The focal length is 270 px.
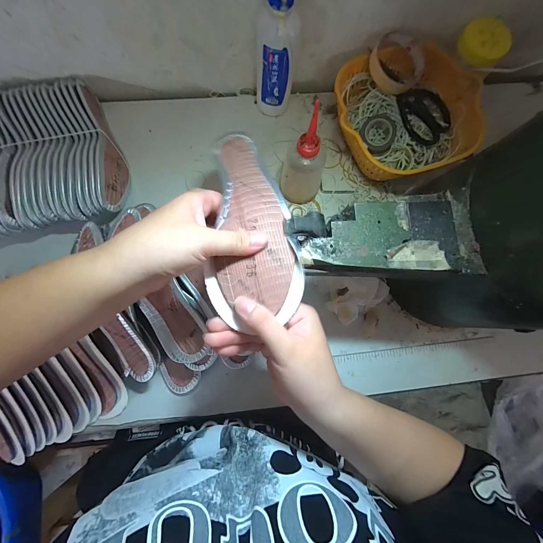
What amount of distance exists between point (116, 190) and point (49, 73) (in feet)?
0.689

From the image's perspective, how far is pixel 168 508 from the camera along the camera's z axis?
0.201 metres

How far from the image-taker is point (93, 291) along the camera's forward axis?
0.601ft

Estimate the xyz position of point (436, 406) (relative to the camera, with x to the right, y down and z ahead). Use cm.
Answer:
(68.9, 56.2, 112.9)

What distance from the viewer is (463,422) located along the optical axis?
110.5 centimetres

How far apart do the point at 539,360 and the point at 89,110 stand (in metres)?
0.800

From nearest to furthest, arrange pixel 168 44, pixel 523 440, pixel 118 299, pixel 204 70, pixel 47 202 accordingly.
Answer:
pixel 118 299
pixel 47 202
pixel 168 44
pixel 204 70
pixel 523 440

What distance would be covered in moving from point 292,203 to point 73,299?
35.0 centimetres

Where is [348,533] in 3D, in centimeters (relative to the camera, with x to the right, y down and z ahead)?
(5.5, 18.6, 19.2)

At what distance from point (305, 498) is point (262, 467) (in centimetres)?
5.1

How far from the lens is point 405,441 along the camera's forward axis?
10.28 inches

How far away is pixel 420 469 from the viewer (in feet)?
0.841

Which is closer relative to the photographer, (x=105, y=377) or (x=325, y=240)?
(x=325, y=240)

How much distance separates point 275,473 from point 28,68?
61.5cm

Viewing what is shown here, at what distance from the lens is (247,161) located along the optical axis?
0.298 meters

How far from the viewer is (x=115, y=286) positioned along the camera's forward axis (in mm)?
188

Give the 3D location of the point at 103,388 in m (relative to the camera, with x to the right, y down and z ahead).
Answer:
(-0.232, 0.161, 0.372)

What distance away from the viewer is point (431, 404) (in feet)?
3.700

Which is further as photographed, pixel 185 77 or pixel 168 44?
pixel 185 77

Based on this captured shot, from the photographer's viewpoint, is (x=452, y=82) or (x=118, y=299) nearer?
(x=118, y=299)

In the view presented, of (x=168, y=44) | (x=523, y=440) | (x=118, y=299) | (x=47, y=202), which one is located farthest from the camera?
(x=523, y=440)

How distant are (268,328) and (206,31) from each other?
42.3cm

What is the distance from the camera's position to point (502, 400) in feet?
3.522
